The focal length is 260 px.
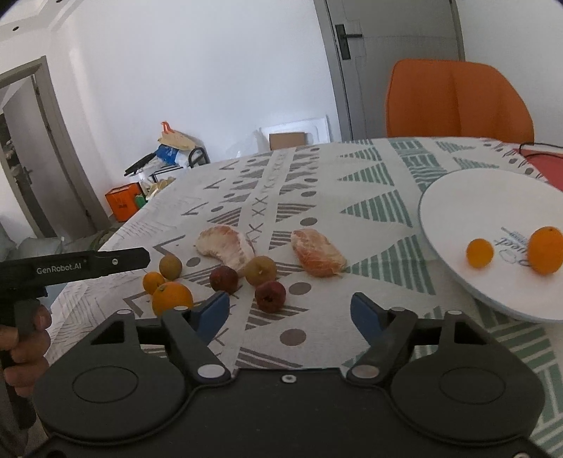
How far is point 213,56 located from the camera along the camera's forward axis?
142.7cm

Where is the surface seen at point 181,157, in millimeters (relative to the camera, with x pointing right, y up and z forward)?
(-756, 530, 1686)

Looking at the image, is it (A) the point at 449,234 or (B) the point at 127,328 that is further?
(A) the point at 449,234

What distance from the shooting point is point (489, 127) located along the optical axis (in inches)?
21.70

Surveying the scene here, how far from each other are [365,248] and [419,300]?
7.5cm

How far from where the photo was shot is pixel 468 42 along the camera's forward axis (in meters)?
0.955

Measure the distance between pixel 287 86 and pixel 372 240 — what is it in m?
1.568

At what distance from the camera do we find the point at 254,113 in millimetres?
1641

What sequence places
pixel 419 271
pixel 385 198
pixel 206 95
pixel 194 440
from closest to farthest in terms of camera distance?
1. pixel 194 440
2. pixel 419 271
3. pixel 385 198
4. pixel 206 95

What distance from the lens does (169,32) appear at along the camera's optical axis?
1328 mm

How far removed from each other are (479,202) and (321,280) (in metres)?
0.187

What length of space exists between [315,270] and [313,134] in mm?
1567

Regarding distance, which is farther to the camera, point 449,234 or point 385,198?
point 385,198

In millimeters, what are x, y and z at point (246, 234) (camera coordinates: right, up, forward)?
(-49, -2, 300)

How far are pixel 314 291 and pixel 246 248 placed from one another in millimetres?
84

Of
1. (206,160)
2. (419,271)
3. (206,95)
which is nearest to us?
(419,271)

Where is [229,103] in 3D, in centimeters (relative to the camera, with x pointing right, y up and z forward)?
(-40.8, 89.0, 162.0)

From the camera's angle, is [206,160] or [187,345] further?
[206,160]

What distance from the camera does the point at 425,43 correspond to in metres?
1.114

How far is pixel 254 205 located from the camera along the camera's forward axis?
0.332 metres

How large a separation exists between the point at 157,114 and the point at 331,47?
1.385 m

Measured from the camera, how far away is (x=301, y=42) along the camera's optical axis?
129.9 centimetres

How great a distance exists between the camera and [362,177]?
342 mm
